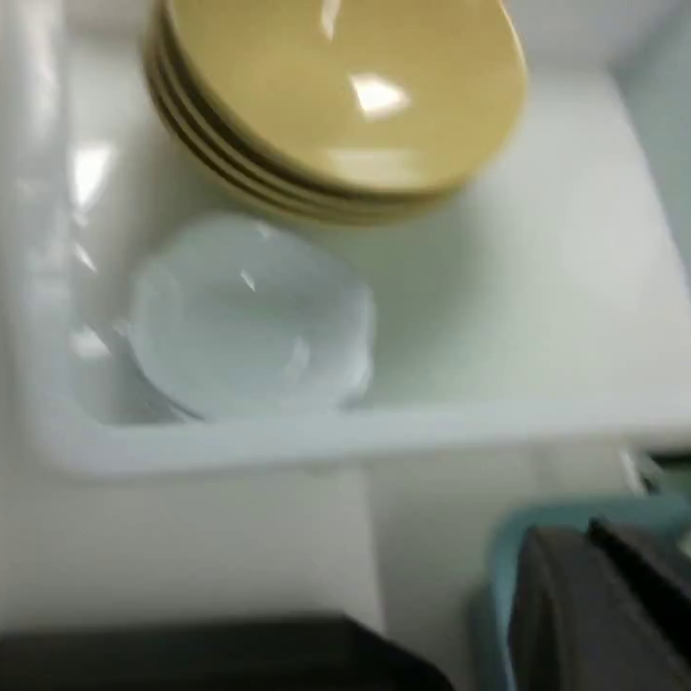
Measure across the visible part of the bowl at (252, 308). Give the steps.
Actual span ≈ 12.2 cm
Opposite edges: (131, 316), (373, 316)
Apparent span = 373 - 131 = 242 px
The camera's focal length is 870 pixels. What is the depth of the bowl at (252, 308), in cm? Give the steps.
Distance from the camera = focal length * actual span / apparent span = 870 * 12.2 / 242 = 43.9 cm
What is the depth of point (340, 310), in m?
0.448
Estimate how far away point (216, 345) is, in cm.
44.2
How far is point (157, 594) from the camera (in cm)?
43.6
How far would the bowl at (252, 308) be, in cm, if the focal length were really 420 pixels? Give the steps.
Distance from the camera = focal length * actual span / apparent span = 420 * 12.2 / 242 = 21.2 cm
